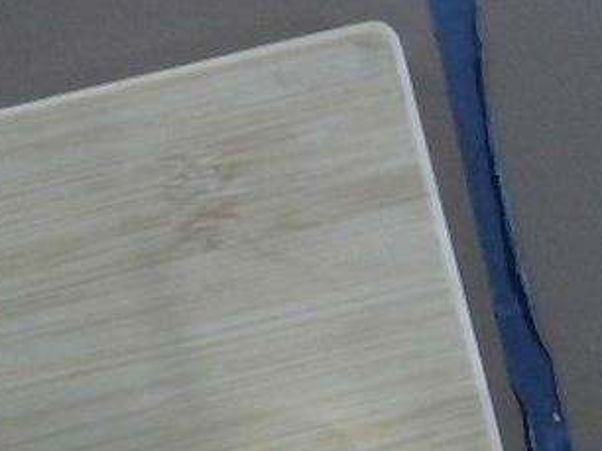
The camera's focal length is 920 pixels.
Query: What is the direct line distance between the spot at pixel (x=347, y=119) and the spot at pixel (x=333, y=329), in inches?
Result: 1.6
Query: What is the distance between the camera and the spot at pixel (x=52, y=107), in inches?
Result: 6.7
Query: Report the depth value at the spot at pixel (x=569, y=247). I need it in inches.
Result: 7.5
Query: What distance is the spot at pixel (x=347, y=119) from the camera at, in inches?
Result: 6.9
